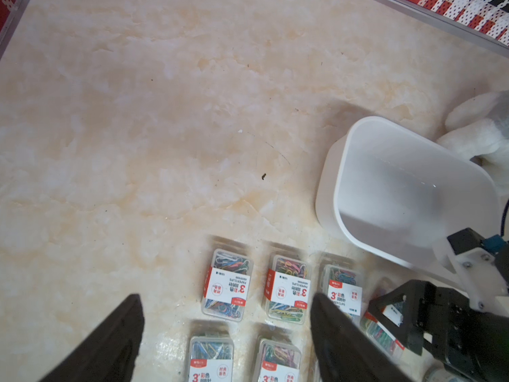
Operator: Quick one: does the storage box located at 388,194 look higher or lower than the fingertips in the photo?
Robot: Higher
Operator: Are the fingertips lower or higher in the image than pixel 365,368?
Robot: Higher
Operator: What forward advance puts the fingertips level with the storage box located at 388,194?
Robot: 244mm
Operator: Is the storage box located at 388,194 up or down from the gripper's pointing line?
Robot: Down
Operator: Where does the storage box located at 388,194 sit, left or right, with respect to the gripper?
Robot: Right
